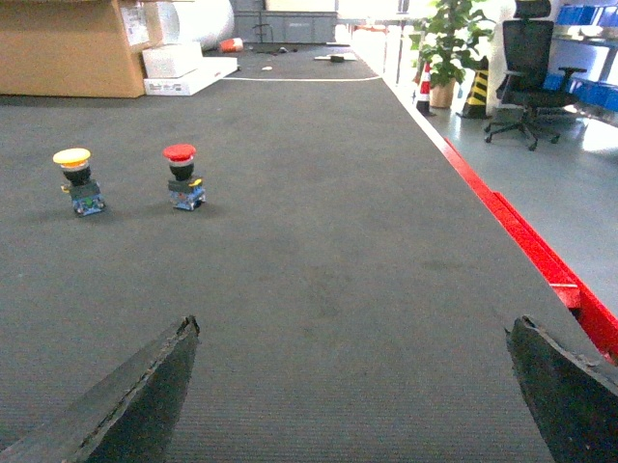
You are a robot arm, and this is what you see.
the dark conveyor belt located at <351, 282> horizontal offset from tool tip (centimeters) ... 2.2 right
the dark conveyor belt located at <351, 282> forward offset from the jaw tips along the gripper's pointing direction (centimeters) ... 23.6
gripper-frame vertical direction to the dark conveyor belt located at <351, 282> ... down
